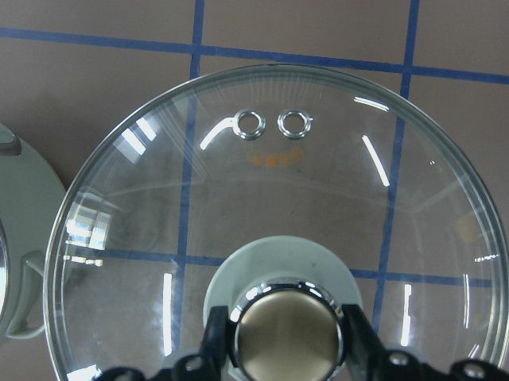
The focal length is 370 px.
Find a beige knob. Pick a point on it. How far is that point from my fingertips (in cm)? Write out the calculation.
Where the fingertips would meet: at (284, 326), depth ~ 16.0 cm
Beige knob: at (287, 336), depth ~ 13.5 cm
Forward = object depth - fingertip depth = 13.5 - 16.0 = -2.5 cm
Right of the fingertips ~ -0.1 cm
Down from the fingertips ~ -0.5 cm
Distance = sqrt(forward**2 + right**2 + down**2) = sqrt((-2.5)**2 + (-0.1)**2 + (-0.5)**2) = 2.6 cm
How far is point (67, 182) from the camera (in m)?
0.414
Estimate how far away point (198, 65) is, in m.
0.403
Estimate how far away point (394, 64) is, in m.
0.406
